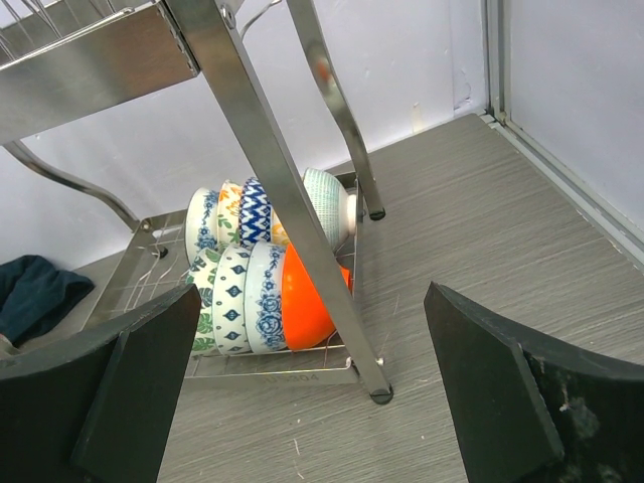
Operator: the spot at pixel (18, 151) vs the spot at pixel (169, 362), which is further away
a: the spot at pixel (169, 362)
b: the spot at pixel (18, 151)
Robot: b
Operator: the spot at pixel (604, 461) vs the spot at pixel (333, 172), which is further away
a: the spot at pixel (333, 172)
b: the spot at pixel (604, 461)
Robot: a
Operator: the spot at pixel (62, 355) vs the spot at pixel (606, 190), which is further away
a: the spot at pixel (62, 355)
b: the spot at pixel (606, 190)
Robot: b
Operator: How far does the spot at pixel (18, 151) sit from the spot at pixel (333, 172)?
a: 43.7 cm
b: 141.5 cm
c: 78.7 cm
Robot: a
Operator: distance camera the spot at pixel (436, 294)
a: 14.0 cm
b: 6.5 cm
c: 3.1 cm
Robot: a
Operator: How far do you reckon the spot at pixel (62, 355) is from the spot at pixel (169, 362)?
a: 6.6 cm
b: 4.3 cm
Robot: b
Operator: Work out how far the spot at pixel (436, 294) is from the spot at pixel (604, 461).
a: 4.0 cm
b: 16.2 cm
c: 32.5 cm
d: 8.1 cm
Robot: d
